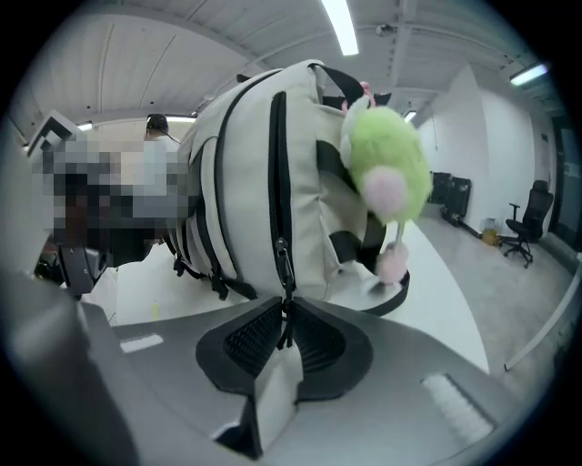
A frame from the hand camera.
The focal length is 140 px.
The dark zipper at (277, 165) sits 10.2 centimeters from the camera.
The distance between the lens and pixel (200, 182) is 12.0 centimeters.
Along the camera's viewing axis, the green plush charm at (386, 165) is 6.0 centimeters out.
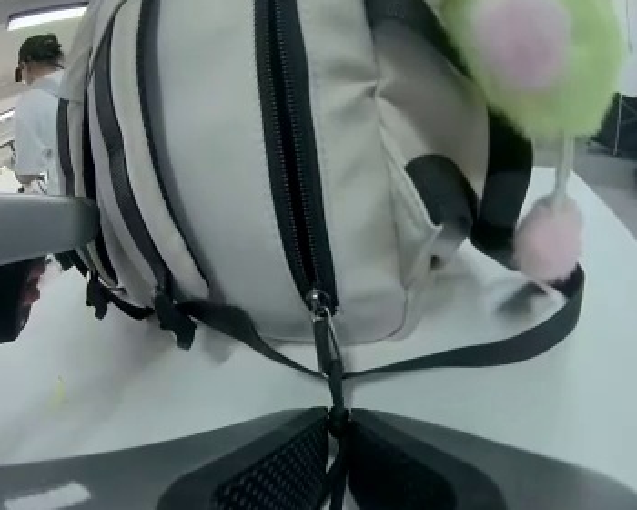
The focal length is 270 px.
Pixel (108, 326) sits 22.4 centimeters from the camera.
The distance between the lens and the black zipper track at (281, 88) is 10.3 centimeters.
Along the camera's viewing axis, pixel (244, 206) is 10.8 centimeters out.
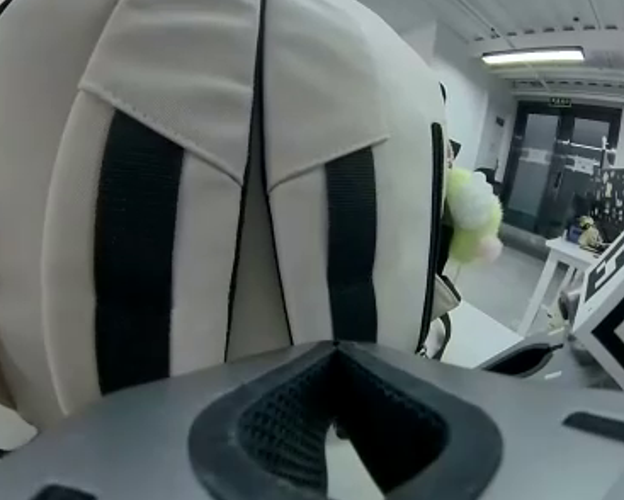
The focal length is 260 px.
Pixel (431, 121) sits 15.9 centimeters from the camera.
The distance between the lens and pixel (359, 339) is 12.8 centimeters.
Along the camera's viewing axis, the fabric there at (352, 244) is 11.5 centimeters out.
